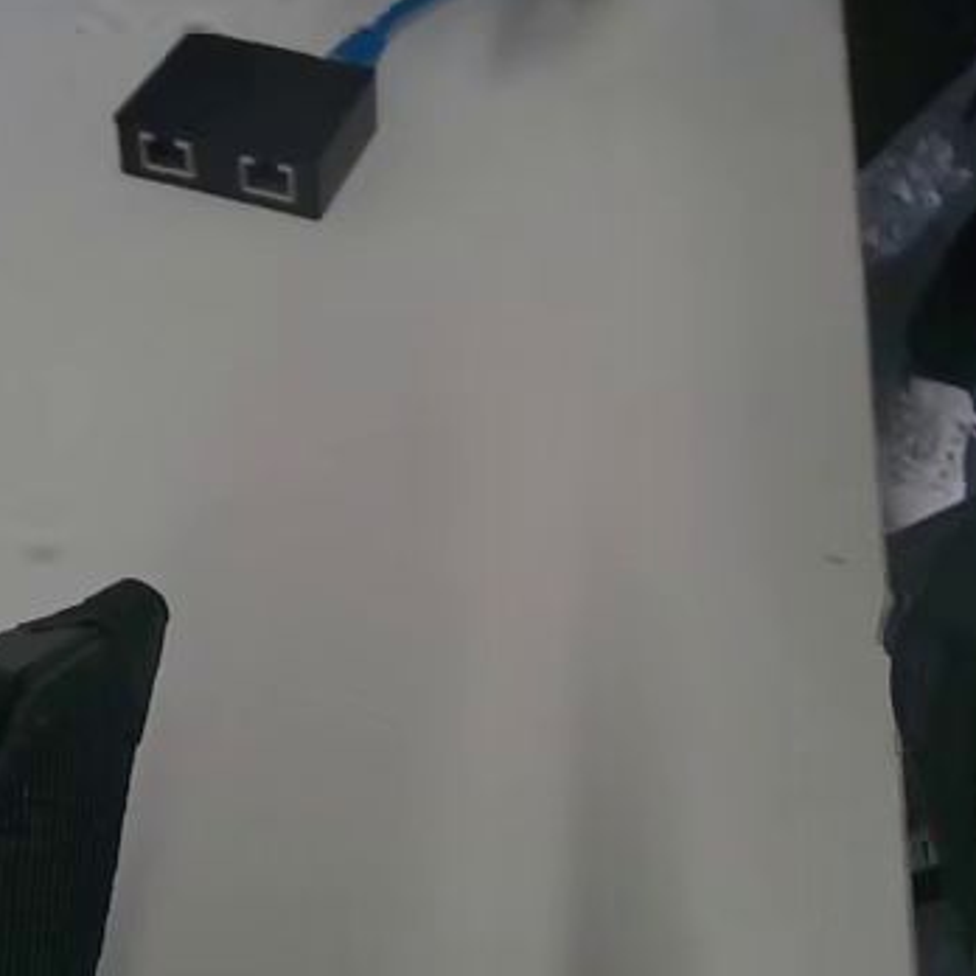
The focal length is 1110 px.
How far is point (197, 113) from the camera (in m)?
0.27
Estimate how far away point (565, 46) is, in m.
0.32
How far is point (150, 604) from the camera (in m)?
0.10
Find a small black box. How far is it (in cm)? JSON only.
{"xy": [239, 119], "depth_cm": 26.9}
